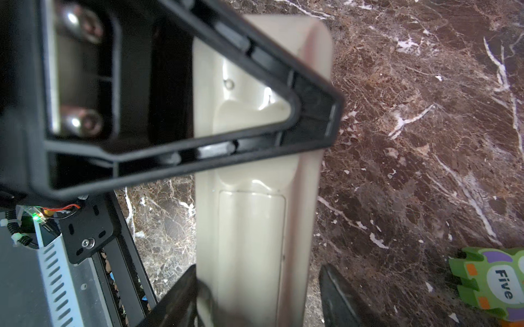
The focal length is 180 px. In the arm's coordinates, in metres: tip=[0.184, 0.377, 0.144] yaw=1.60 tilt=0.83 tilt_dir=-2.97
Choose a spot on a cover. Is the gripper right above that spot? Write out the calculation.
Cover: at (252, 248)
Spot straight below the gripper: (257, 274)
Error right in the picture: about 0.003 m
Error up in the picture: about 0.013 m
Picture right, in the arm's axes = (cos(yaw), sin(yaw)) = (cos(1.60), sin(1.60)) = (-0.029, 1.000)
Picture up, in the arm's axes = (-sin(yaw), cos(yaw)) = (-1.000, -0.029)
Move = error right * picture right + error up * picture up = 0.003 * (-0.029, 1.000) + 0.013 * (-1.000, -0.029) = (-0.013, 0.003) m
Target = tip + move = (0.184, 0.377) + (-0.013, 0.003) = (0.171, 0.380) m
Length of the move = sqrt((-0.013)^2 + 0.003^2) = 0.013 m
Lined up (within 0.02 m)? 0.013 < 0.02, so yes
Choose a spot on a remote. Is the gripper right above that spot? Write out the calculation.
Remote: at (255, 181)
Spot straight below the gripper: (257, 274)
Error right in the picture: about 0.007 m
Error up in the picture: about 0.033 m
Picture right, in the arm's axes = (cos(yaw), sin(yaw)) = (cos(1.60), sin(1.60)) = (-0.029, 1.000)
Picture up, in the arm's axes = (-sin(yaw), cos(yaw)) = (-1.000, -0.029)
Move = error right * picture right + error up * picture up = 0.007 * (-0.029, 1.000) + 0.033 * (-1.000, -0.029) = (-0.033, 0.006) m
Target = tip + move = (0.184, 0.377) + (-0.033, 0.006) = (0.151, 0.383) m
Length of the move = sqrt((-0.033)^2 + 0.006^2) = 0.034 m
Lined up (within 0.02 m)? 0.034 >= 0.02, so no
